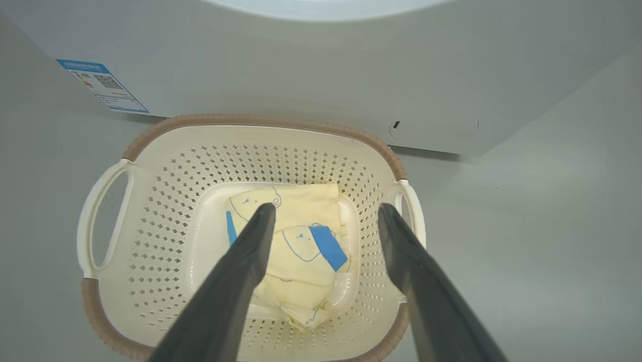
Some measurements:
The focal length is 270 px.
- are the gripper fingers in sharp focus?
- no, they look dark and blurry.
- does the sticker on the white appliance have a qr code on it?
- yes, there's a qr code on the sticker.
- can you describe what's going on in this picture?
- a gripper's two dark fingers are reaching over a cream basket with lots of small holes and a brown rim. inside it is a pale yellow piece of fabric with blue patches. a big white appliance with a sticker stands behind the basket on a grey floor.
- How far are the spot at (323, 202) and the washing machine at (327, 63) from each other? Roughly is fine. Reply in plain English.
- 0.19 metres
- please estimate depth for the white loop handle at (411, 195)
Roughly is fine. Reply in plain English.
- About 0.26 metres from the camera.
